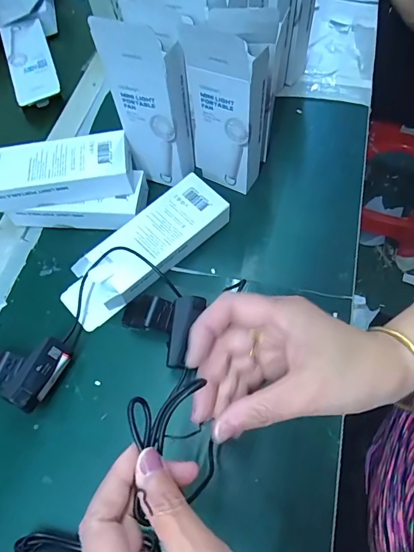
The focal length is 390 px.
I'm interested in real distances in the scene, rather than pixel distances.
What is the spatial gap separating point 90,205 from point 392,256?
1.087 metres

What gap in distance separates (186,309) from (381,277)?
1.012 meters

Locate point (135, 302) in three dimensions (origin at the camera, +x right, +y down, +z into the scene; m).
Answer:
(-0.078, 0.029, 0.431)

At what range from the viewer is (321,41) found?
0.633 m

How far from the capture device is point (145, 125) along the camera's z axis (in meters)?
0.436

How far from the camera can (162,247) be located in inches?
17.19

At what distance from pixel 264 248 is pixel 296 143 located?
17.4 centimetres

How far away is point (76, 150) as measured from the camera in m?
0.455

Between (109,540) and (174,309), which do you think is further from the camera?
(174,309)

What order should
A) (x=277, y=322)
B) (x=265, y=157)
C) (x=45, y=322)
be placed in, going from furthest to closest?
1. (x=265, y=157)
2. (x=45, y=322)
3. (x=277, y=322)

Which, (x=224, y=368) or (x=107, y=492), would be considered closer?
(x=107, y=492)

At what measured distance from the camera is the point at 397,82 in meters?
0.831

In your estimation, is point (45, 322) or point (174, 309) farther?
point (45, 322)

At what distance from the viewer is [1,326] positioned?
1.467 feet

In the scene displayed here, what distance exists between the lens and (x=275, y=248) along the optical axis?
0.485 metres

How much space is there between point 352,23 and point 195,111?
1.395 ft

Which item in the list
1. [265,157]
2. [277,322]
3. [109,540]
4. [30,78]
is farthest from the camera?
[30,78]

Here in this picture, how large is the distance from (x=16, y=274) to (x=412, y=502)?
46.0cm

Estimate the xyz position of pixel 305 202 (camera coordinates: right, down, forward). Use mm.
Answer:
(130, -97, 516)

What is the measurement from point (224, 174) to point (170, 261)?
138mm

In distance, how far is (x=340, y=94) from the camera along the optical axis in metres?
0.581

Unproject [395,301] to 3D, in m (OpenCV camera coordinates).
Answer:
(0.570, 0.078, 1.176)

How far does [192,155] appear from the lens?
488mm
